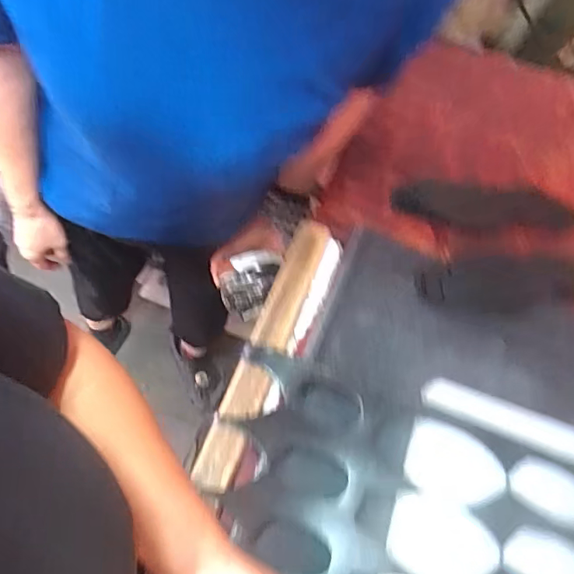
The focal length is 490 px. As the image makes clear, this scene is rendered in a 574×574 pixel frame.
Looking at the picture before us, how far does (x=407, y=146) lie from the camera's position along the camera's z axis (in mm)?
706

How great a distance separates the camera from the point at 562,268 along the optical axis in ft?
1.989

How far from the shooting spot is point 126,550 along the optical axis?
0.251 m

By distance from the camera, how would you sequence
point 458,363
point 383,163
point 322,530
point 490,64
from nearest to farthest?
point 322,530, point 458,363, point 383,163, point 490,64

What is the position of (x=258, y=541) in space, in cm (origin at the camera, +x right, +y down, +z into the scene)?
(-2.6, 21.9, 39.9)

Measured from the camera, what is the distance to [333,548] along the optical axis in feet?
1.313

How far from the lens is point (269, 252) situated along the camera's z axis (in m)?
0.726

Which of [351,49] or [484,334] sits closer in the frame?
[351,49]

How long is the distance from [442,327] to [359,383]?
11.3 cm

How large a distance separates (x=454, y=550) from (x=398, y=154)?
48.9 cm

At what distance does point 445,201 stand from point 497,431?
0.931 feet

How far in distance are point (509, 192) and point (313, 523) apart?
0.460 m

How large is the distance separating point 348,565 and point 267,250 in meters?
0.442

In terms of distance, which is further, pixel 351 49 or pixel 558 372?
pixel 558 372

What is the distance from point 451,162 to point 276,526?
53.0 centimetres

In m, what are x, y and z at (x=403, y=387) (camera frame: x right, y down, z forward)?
(0.106, 0.099, 0.477)

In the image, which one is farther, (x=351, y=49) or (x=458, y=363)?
(x=458, y=363)

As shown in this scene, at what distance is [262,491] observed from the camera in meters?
0.420

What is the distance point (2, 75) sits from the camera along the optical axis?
1.632 feet

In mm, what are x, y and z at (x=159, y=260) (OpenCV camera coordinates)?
(-356, -66, 1308)

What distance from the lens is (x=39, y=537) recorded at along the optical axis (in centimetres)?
18.9

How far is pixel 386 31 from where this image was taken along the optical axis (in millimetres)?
437

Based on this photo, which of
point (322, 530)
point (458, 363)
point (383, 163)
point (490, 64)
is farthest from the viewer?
point (490, 64)
